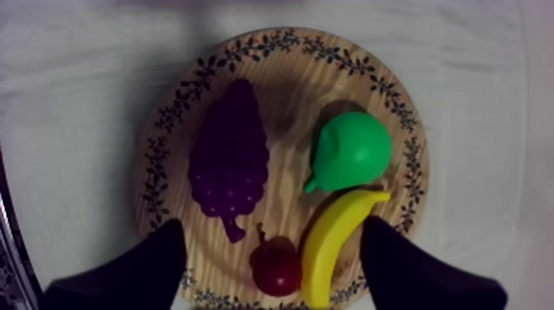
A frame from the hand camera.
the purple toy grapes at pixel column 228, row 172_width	0.059 m.
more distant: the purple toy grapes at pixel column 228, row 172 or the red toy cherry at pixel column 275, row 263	The red toy cherry.
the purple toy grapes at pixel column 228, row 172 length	0.121 m.
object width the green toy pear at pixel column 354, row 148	0.061 m.
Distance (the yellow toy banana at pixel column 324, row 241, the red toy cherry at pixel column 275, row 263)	0.049 m.
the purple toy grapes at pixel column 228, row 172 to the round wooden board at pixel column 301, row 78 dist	0.111 m.
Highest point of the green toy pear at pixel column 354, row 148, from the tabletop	0.056 m.
